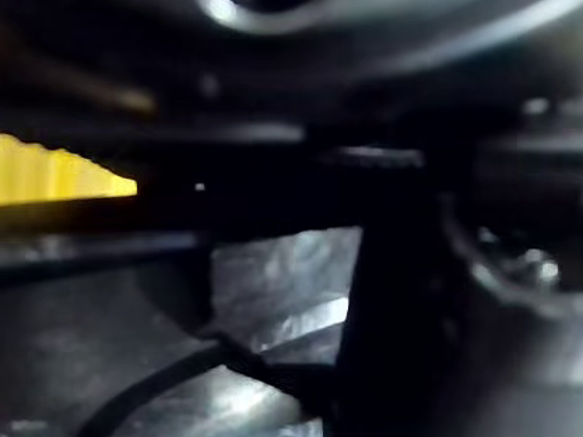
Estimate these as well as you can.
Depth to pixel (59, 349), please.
6.6 cm or so.
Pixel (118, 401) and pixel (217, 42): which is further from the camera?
That would be pixel (118, 401).
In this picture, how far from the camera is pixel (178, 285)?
It's about 6.9 cm away.
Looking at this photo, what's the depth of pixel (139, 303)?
It's 6.7 cm away.
